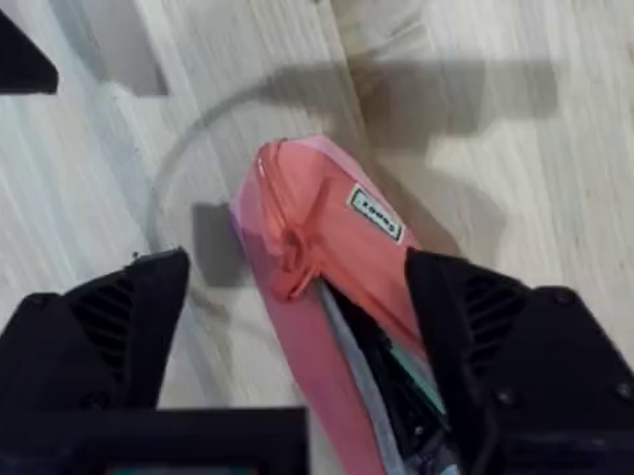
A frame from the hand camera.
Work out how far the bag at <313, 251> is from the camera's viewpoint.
Around 208 mm

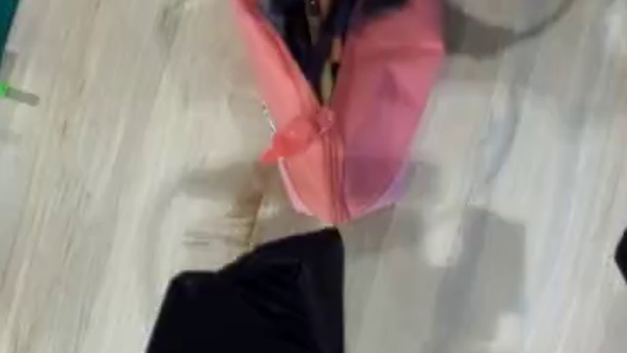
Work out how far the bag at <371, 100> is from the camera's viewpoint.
Around 368 mm

